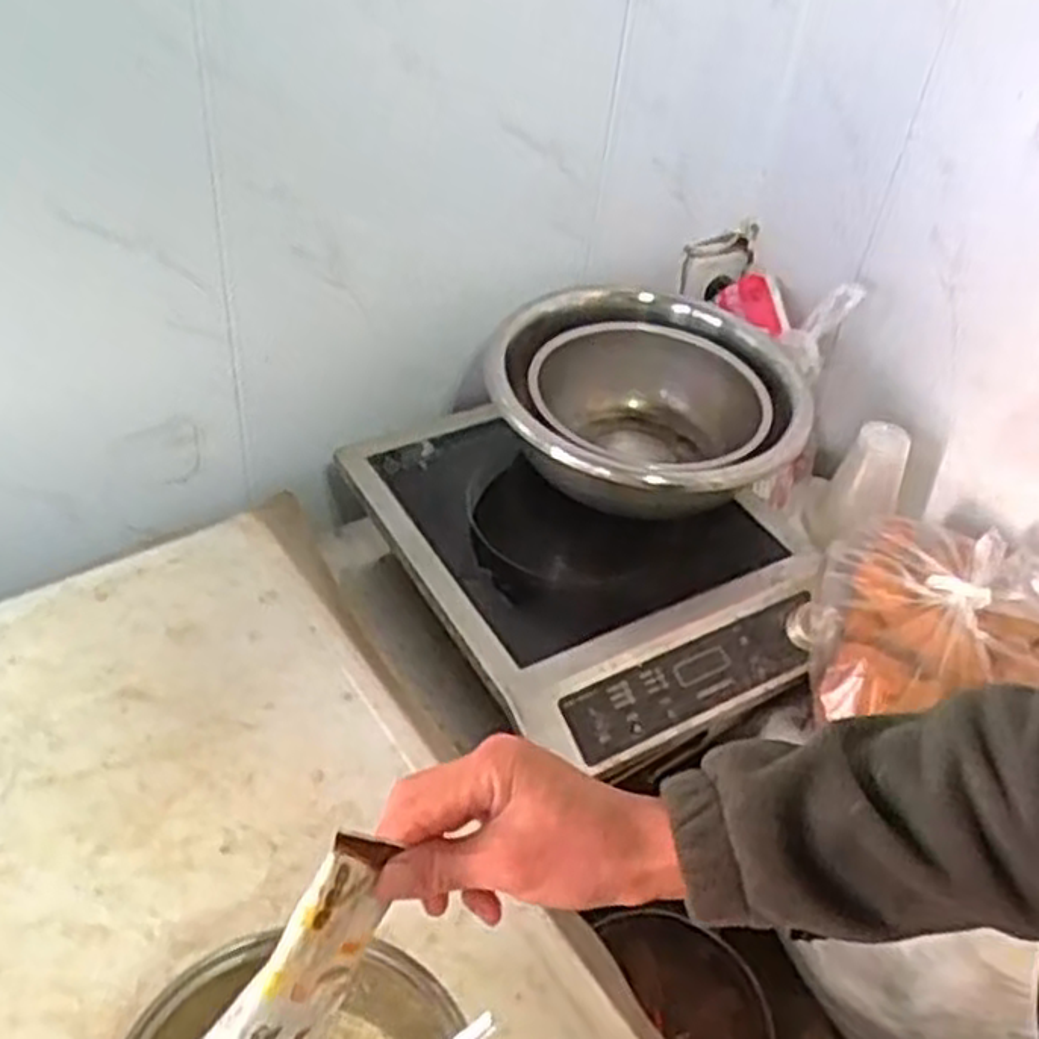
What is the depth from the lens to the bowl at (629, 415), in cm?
101.8
